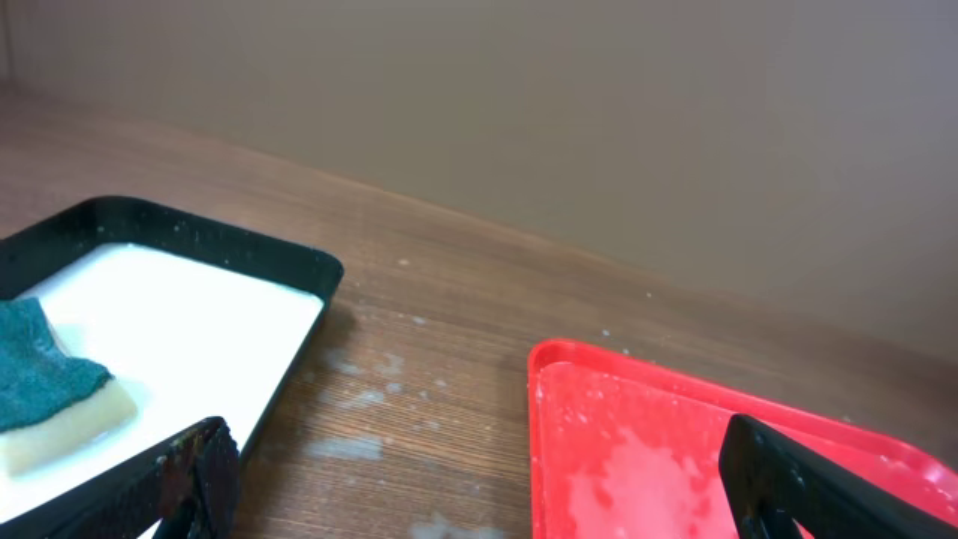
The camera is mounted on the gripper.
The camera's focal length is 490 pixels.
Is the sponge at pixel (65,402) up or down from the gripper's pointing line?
down
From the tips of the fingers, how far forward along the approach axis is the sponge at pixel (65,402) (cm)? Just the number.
10.2
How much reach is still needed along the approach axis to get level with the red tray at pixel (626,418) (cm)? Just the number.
21.7
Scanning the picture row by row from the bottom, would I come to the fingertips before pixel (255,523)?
no
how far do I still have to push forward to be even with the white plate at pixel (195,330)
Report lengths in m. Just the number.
0.194
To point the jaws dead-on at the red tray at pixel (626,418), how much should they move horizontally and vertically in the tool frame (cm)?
11.3 to the right / 19.6 down
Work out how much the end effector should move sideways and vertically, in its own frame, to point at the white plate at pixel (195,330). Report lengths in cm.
18.5 to the left / 10.0 down
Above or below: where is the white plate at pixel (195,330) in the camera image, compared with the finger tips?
above
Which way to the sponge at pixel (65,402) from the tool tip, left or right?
left
